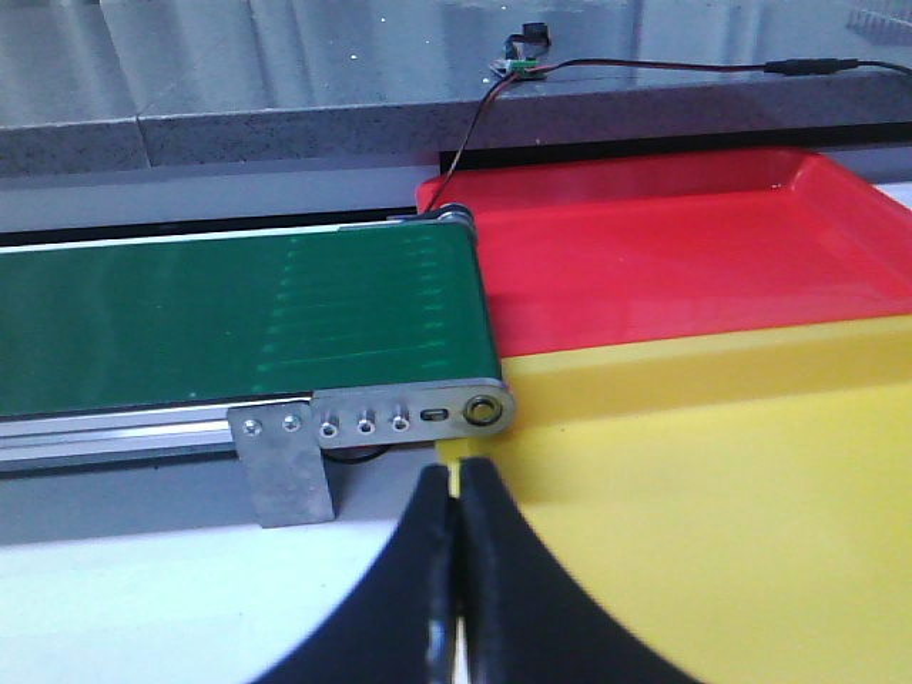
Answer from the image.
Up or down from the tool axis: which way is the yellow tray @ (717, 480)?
Down
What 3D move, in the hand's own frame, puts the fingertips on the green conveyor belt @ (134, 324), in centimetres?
15.2 cm left, 4.4 cm down and 20.9 cm forward
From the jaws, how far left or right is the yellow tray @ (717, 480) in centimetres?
11.6 cm right
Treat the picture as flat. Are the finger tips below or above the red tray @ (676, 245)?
Below
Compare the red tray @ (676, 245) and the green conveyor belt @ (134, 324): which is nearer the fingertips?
The green conveyor belt
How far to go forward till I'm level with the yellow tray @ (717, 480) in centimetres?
17.8 cm
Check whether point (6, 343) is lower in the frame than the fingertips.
No
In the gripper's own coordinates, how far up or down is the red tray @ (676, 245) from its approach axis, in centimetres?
5.5 cm down
